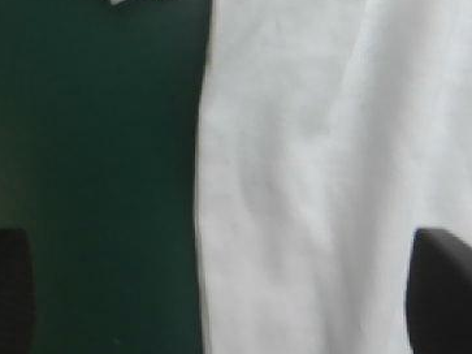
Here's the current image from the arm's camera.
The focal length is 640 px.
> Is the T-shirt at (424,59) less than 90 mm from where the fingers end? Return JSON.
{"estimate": false}
